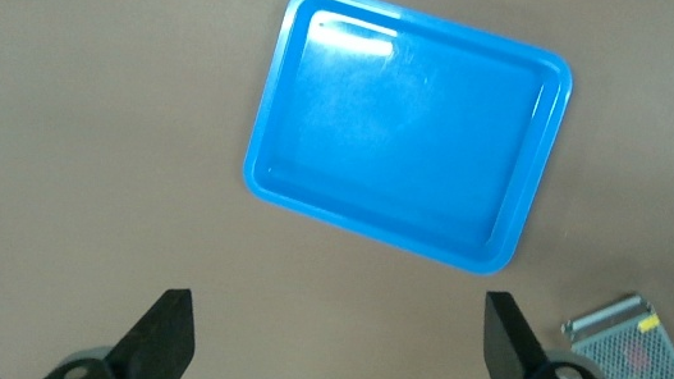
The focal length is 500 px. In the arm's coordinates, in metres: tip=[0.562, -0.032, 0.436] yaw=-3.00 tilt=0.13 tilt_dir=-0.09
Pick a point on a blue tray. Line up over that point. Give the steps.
Blue tray: at (407, 126)
Spot straight below the gripper: (406, 160)
Error right in the image ≈ 0.001 m
Error up in the image ≈ 0.042 m
Image right, in the arm's axes = (cos(yaw), sin(yaw)) = (cos(-3.00), sin(-3.00)) = (-0.990, -0.141)
Image up, in the arm's axes = (-sin(yaw), cos(yaw)) = (0.141, -0.990)
Move = error right * image right + error up * image up = 0.001 * (-0.990, -0.141) + 0.042 * (0.141, -0.990) = (0.005, -0.042) m
Goal = tip + move = (0.562, -0.032) + (0.005, -0.042) = (0.567, -0.074) m
Distance to move = sqrt(0.005^2 + (-0.042)^2) = 0.042 m
Already lined up (within 0.02 m)? 0.042 >= 0.02, so no
